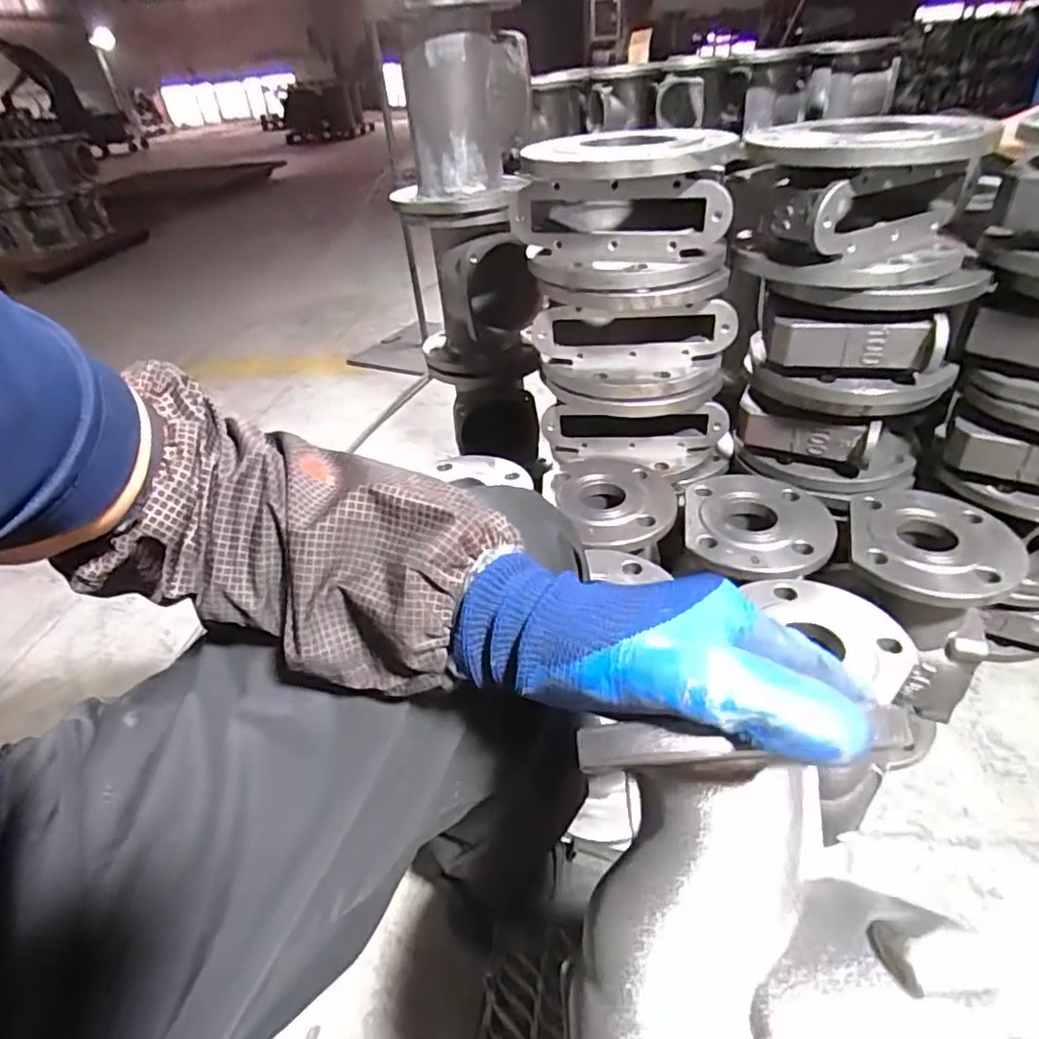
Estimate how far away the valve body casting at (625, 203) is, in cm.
65.5
